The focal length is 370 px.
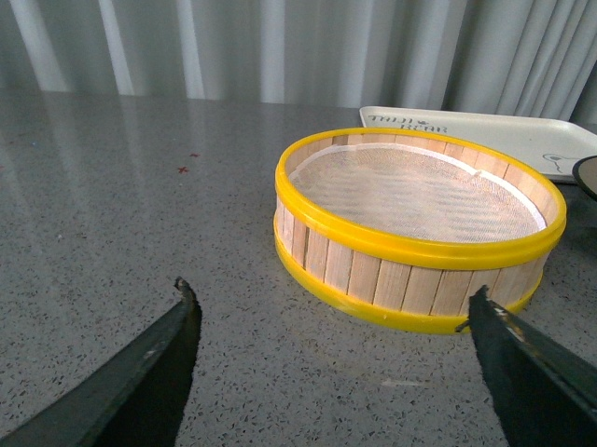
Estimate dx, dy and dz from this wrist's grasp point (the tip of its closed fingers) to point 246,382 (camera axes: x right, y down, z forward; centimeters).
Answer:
(-3.7, 6.1, 9.9)

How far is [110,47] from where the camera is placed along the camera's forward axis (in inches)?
26.29

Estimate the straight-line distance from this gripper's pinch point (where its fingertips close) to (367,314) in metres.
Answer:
0.14

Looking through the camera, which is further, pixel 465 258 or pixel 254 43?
pixel 254 43

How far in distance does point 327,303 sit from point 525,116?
668 millimetres

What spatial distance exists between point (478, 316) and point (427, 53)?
2.232 ft

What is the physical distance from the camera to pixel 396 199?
0.33 m

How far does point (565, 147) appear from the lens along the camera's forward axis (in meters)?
0.58

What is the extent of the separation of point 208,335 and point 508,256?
182mm

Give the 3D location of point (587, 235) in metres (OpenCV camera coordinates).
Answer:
(0.275, 0.006, 0.351)

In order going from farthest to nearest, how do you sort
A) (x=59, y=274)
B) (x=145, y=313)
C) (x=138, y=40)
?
(x=138, y=40) > (x=59, y=274) > (x=145, y=313)

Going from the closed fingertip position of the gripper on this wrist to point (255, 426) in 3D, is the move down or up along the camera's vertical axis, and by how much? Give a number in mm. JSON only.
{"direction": "down", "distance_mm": 75}

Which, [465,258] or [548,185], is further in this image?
[548,185]

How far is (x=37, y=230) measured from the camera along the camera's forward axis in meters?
0.32

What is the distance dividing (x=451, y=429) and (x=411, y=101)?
2.128 feet

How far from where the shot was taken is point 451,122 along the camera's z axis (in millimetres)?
675

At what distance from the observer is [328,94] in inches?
28.54

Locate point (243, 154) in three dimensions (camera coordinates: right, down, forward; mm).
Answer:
(-71, -98, 488)

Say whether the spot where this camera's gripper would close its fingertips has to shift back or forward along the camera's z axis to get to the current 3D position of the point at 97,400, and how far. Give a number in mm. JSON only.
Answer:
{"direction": "back", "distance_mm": 40}

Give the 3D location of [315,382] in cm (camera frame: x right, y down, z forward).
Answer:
(1.0, 8.4, 20.3)

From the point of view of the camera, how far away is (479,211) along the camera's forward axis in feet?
1.05

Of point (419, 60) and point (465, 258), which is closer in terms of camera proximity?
point (465, 258)

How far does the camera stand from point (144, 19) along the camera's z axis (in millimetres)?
654

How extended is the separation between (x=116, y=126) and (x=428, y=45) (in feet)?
1.78

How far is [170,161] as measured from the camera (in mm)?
459

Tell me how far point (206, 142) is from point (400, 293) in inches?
15.48

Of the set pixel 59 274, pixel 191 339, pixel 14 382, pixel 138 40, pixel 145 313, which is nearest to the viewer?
pixel 191 339
